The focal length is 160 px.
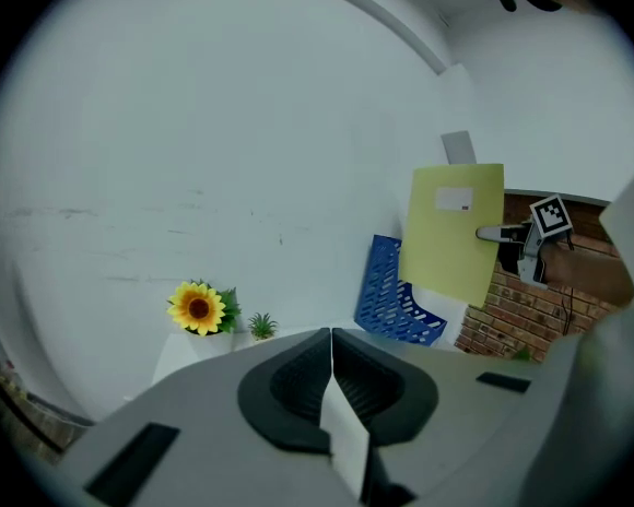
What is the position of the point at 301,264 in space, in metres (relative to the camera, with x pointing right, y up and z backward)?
(-0.043, -0.031, -0.439)

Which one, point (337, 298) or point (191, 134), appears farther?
point (337, 298)

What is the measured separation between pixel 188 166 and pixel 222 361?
39.5cm

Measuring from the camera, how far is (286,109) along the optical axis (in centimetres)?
32.9

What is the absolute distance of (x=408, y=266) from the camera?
0.41m

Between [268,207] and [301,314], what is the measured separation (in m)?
0.31

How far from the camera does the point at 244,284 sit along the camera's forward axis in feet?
1.28

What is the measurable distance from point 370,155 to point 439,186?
231 mm

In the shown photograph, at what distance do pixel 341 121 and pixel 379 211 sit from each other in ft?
0.98

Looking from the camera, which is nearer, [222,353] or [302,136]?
[222,353]

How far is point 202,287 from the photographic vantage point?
26.1 cm

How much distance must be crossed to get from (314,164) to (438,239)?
366 mm

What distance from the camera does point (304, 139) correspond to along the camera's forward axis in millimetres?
366

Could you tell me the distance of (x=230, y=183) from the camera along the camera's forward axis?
12.90 inches

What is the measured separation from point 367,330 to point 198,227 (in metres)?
0.54

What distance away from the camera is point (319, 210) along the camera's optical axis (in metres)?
0.43

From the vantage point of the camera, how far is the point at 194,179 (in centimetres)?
29.4

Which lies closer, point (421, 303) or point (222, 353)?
point (222, 353)

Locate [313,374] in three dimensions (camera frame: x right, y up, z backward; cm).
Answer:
(-0.3, -7.1, -8.4)

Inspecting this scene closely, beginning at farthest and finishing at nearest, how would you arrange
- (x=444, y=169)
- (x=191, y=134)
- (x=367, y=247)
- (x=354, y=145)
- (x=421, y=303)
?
(x=421, y=303), (x=367, y=247), (x=354, y=145), (x=444, y=169), (x=191, y=134)

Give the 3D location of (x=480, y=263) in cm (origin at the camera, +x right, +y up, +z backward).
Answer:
(34.7, -2.4, -25.9)

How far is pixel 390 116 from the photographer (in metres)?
0.45

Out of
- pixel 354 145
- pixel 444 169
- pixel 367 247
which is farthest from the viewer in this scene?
pixel 367 247
